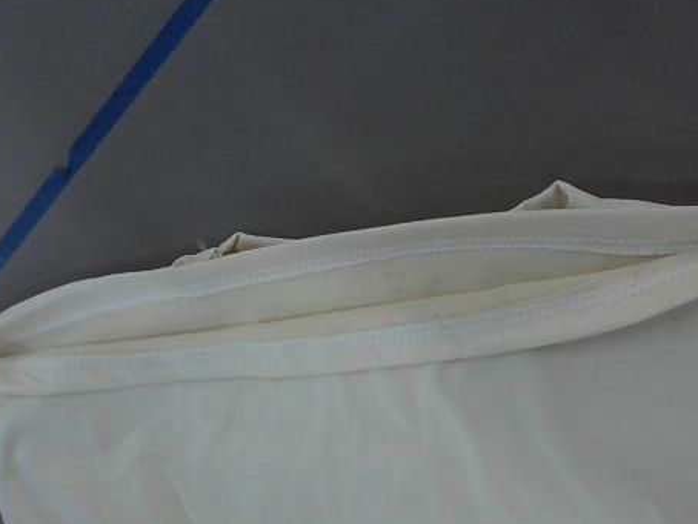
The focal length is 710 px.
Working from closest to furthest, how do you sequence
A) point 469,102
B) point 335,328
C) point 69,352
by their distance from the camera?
point 469,102
point 335,328
point 69,352

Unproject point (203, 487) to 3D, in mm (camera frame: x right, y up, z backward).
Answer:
(-73, -114, -367)

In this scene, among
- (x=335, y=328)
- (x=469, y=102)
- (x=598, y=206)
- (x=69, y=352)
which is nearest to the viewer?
(x=598, y=206)

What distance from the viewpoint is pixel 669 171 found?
0.914 ft

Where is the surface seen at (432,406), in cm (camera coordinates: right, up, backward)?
(3.7, -6.4, -31.5)

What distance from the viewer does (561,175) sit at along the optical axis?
11.45 inches

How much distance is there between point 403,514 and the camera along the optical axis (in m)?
0.33

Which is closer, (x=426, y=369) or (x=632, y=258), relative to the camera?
(x=632, y=258)

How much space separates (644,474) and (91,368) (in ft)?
0.86

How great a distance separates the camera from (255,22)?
1.020 feet

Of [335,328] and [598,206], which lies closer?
[598,206]

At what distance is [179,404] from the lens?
1.183 feet

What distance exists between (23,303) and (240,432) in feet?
0.42

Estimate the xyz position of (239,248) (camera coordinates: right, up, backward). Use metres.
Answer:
(-0.051, 0.007, -0.336)

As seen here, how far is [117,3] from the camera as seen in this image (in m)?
0.33

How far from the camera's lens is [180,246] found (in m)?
0.35

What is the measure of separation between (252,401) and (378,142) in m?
0.14

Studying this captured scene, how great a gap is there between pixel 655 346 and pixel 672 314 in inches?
0.58

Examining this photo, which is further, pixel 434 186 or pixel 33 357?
pixel 33 357

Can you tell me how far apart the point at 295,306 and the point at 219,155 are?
7.9 centimetres

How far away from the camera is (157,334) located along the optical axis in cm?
35.3

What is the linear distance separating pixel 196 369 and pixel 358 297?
9.1 cm

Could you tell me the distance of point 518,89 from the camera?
287 mm
